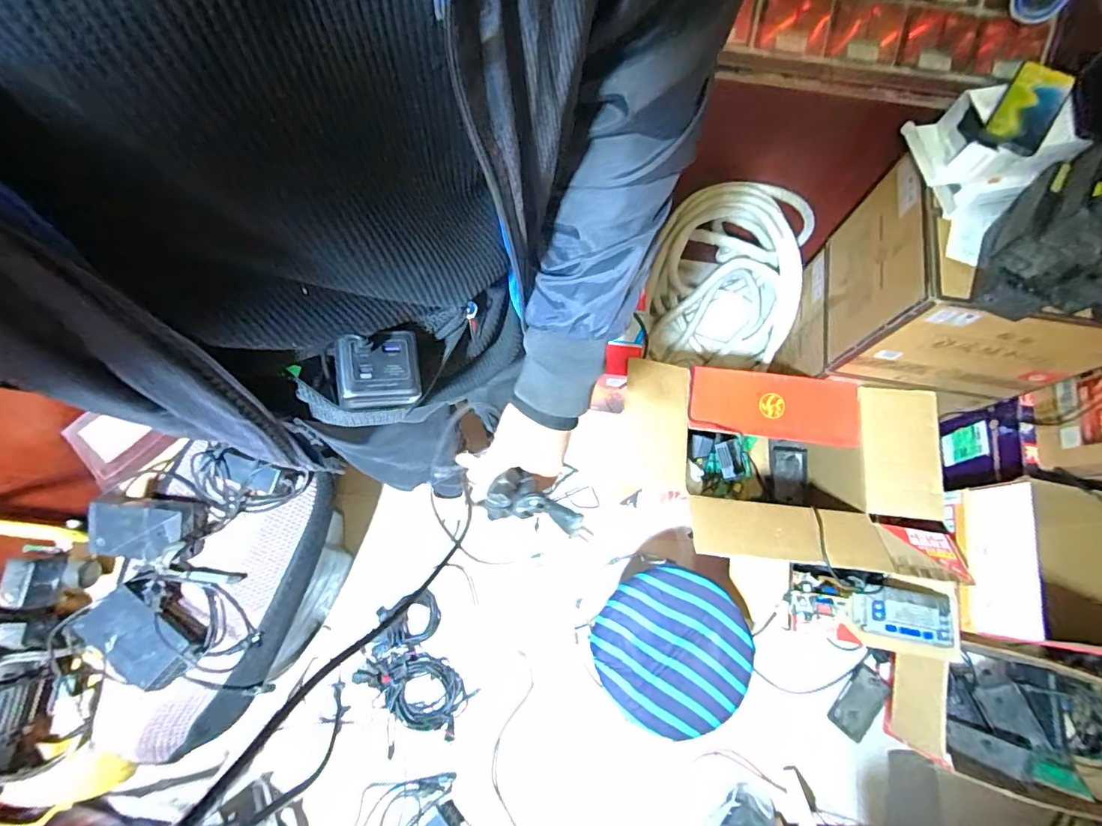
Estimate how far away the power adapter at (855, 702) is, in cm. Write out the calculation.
Opposite edges: (878, 672), (842, 732)
Physical size ≈ 16.4 cm
Size in the image = sqrt((878 - 842)^2 + (732 - 672)^2) = 70 px
Focal length ≈ 500 px
Depth = focal length * physical size / size in the image = 500 * 16.4 / 70 = 117.1 cm
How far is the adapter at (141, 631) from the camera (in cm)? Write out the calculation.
Opposite edges: (95, 604), (176, 677)
Physical size ≈ 17.9 cm
Size in the image = sqrt((176 - 95)^2 + (677 - 604)^2) = 109 px
Depth = focal length * physical size / size in the image = 500 * 17.9 / 109 = 82.1 cm
